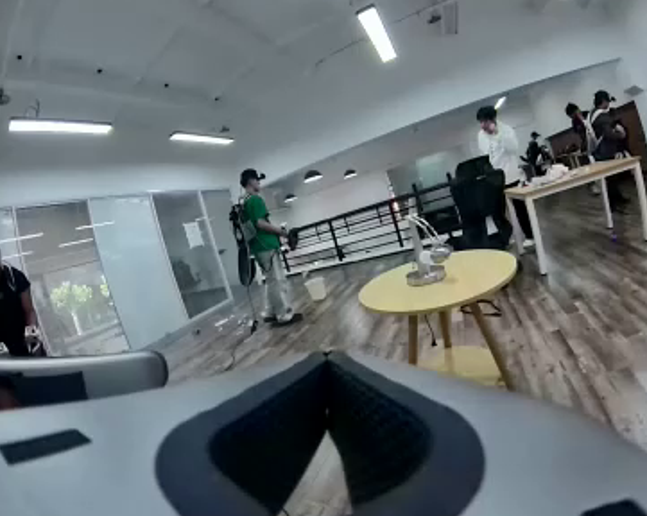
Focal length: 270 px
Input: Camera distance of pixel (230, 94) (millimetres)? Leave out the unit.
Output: 4227
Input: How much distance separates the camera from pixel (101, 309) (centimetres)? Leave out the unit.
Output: 330.8
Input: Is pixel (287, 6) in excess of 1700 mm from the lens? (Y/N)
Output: Y
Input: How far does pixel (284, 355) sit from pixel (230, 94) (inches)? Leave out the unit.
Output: 175.3
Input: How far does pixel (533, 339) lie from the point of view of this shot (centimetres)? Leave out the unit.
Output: 139.1
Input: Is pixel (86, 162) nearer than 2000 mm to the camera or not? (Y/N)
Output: N
